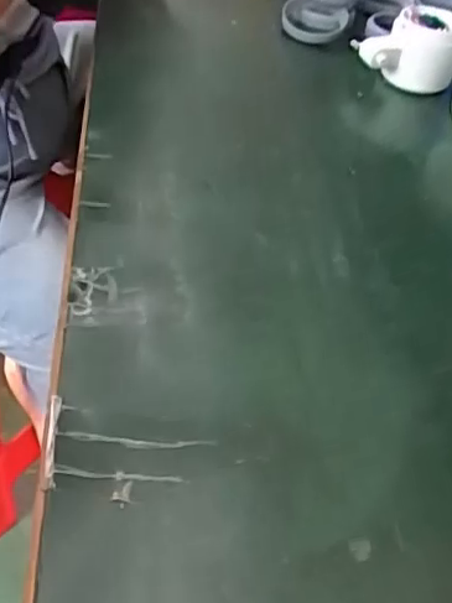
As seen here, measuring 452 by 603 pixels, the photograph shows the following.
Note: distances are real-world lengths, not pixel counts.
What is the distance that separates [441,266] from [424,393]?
106 mm

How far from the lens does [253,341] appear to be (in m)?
0.362

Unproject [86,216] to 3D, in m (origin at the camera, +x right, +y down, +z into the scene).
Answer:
(-0.086, -0.052, 0.423)

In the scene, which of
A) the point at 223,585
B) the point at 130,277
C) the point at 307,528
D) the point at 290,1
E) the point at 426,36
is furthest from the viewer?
the point at 290,1

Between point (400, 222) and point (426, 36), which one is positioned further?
point (426, 36)

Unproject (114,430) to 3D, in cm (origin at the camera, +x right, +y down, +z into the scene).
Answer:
(-5.0, 5.7, 30.5)

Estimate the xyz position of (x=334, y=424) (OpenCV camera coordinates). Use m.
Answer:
(0.051, 0.058, 0.329)

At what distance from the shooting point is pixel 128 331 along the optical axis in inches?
13.87

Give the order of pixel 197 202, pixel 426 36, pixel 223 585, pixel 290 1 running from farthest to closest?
pixel 290 1 > pixel 426 36 > pixel 197 202 > pixel 223 585

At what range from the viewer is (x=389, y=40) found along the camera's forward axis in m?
0.585

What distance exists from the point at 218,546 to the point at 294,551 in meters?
0.031

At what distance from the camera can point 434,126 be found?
0.592 m

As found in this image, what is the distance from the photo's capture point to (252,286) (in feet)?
1.287

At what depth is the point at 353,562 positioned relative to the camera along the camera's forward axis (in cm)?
28.2

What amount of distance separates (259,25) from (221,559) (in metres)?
0.580

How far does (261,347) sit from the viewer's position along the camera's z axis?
35.9 centimetres

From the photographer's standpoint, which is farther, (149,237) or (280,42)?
(280,42)

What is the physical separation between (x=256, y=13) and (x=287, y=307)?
43.1 centimetres

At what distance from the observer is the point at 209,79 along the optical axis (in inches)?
28.34

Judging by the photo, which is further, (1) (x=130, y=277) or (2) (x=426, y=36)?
(2) (x=426, y=36)

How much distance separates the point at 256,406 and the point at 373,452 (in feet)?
0.186

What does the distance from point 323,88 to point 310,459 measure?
41.0 centimetres

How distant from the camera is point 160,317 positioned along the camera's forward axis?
1.189 feet
